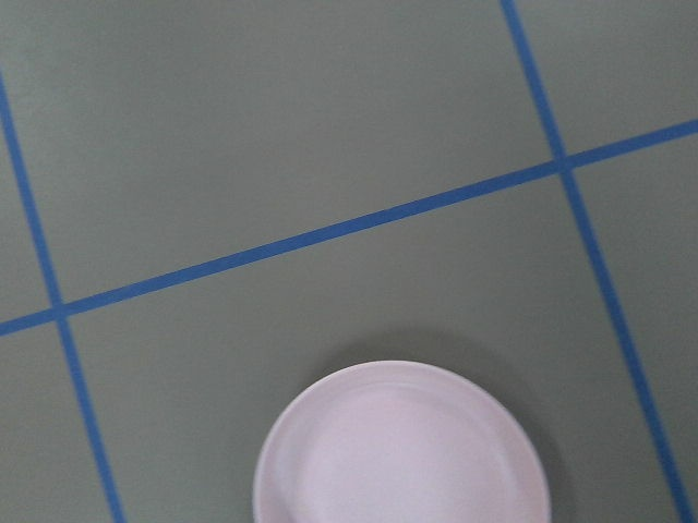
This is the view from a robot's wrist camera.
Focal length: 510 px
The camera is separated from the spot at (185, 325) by 15.7 inches.
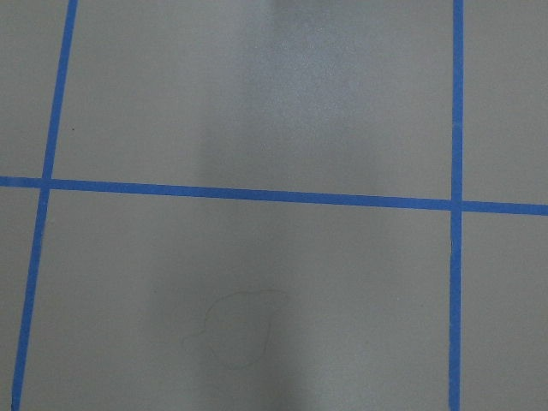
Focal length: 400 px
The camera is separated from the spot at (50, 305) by 15.1 inches.
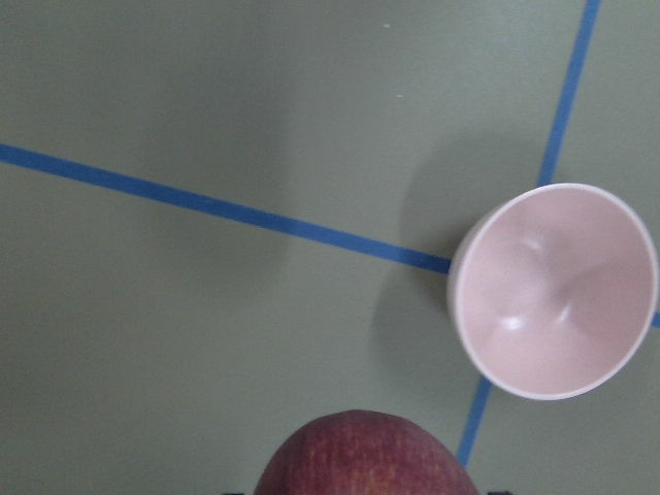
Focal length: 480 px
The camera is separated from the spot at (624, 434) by 13.8 inches.
